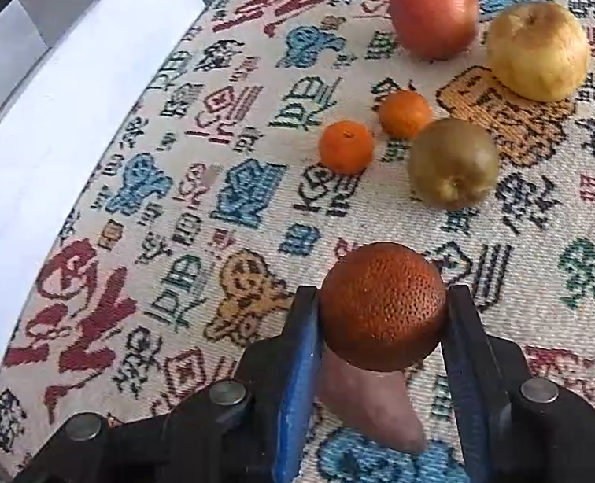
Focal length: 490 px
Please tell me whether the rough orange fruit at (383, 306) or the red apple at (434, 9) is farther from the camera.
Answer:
Probably the red apple.
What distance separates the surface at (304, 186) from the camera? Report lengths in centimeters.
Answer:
The surface at (304, 186) sits about 30.2 cm away.
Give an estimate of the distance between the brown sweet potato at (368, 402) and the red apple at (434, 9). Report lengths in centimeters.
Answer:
~23.9 cm
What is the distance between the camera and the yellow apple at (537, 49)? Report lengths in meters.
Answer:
It's roughly 0.234 m from the lens.
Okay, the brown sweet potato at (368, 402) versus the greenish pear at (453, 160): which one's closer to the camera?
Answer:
the brown sweet potato
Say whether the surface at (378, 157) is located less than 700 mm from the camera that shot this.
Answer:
yes
